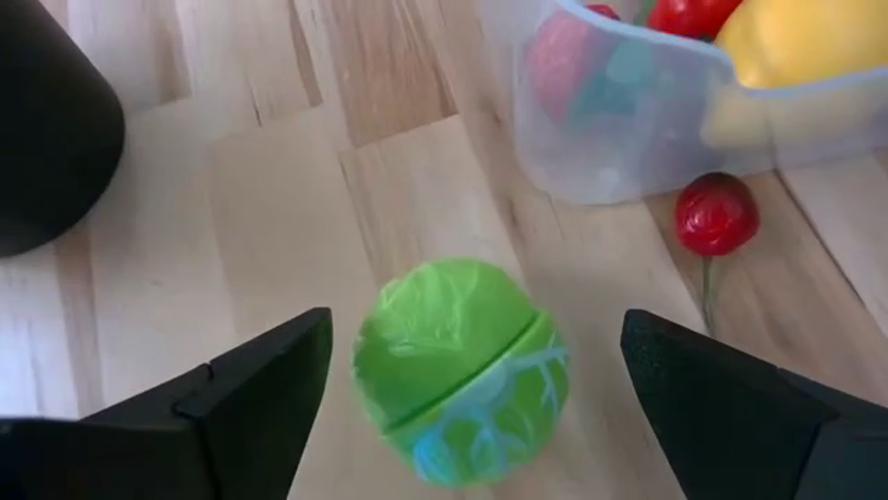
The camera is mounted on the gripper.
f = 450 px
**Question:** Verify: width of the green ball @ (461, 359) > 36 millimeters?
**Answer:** yes

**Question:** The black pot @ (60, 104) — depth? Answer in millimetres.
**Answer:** I'd estimate 131 millimeters.

